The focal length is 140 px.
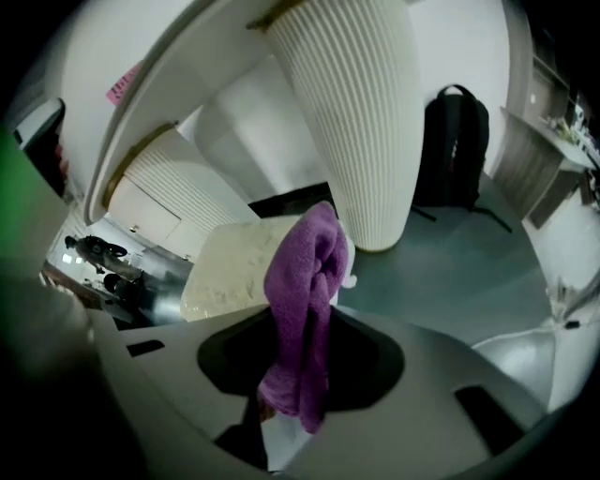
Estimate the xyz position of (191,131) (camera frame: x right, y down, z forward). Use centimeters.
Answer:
(-55.0, -53.8, 50.7)

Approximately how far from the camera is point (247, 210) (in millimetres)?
653

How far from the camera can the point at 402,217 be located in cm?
39.9

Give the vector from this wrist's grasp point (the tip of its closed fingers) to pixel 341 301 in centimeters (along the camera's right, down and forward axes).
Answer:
(16.3, 18.7, 38.7)

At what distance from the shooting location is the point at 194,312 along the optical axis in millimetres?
210

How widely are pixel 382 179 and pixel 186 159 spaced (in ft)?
1.844

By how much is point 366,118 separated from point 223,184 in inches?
21.40

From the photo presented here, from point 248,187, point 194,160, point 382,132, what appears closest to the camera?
point 382,132

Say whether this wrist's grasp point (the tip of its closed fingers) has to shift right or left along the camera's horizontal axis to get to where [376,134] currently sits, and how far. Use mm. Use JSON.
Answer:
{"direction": "right", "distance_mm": 143}

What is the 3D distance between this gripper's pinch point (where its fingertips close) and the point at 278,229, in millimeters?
141

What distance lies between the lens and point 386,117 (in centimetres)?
17.1

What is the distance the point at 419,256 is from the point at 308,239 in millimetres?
598

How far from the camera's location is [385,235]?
0.449m

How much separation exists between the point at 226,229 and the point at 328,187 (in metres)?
0.649

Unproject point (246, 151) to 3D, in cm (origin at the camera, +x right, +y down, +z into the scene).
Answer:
(-27.3, -43.7, 62.3)

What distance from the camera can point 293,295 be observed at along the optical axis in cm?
8.4

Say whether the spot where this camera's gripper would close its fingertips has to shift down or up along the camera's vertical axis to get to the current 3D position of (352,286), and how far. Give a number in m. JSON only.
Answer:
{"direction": "down", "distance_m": 0.129}

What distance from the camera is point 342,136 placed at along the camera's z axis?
23.1 centimetres

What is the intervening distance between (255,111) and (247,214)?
1.529 ft

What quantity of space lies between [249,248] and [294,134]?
1.935 ft

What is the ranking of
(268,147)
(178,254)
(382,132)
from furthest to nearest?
1. (268,147)
2. (178,254)
3. (382,132)

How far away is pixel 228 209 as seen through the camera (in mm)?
519

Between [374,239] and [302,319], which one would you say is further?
[374,239]

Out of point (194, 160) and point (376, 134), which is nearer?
point (376, 134)

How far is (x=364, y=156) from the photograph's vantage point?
24.6 centimetres

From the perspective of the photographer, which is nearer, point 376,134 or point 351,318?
point 351,318

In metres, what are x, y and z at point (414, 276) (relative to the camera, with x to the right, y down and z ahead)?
(0.430, 0.144, 0.434)
